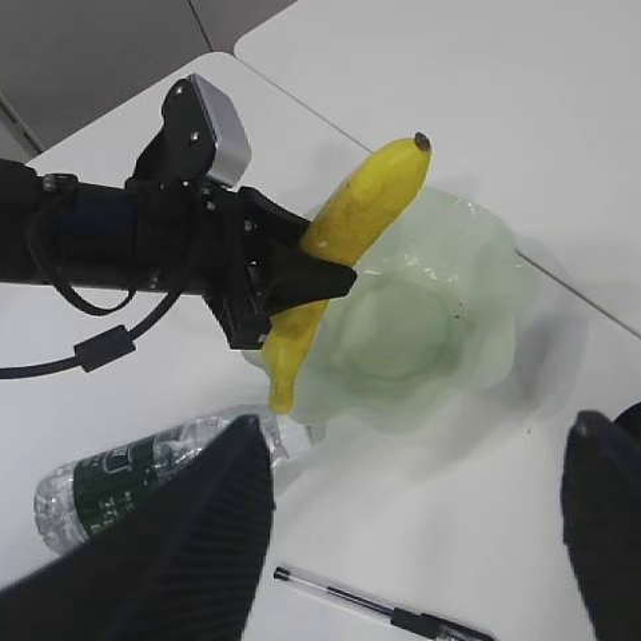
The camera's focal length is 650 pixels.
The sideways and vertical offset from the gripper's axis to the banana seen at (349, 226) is 3.0 centimeters left and 4.1 centimeters down.
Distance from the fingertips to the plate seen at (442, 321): 41.2 centimeters.
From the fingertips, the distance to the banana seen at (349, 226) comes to 24.8 centimeters.
